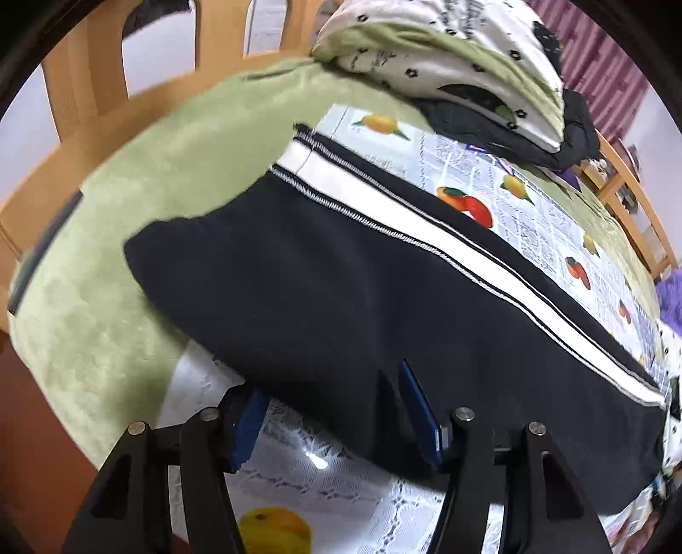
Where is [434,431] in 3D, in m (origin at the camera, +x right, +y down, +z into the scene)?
(0.031, 0.042, 0.070)

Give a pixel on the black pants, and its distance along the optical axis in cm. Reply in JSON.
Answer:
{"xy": [341, 277], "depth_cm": 16.6}

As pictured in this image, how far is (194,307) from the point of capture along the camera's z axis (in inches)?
5.05

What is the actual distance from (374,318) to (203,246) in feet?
0.39

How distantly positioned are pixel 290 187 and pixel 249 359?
0.14 m

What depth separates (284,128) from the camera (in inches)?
10.94

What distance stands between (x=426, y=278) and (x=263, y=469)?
164 millimetres

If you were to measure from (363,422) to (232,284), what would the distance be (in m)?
0.10

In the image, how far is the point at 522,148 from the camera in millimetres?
398

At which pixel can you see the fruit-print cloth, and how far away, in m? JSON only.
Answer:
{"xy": [460, 178], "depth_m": 0.301}

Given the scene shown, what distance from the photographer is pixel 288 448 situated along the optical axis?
0.402 ft

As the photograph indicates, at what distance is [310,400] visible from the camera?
12.7cm

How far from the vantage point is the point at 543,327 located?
0.638ft

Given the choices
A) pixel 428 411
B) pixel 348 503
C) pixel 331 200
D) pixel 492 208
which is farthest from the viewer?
pixel 492 208

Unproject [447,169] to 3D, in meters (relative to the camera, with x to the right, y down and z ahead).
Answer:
(0.151, -0.172, 0.305)

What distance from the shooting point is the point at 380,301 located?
0.551ft

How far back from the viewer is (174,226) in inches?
5.83

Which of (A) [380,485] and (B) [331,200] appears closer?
(A) [380,485]

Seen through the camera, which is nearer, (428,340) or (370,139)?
(428,340)
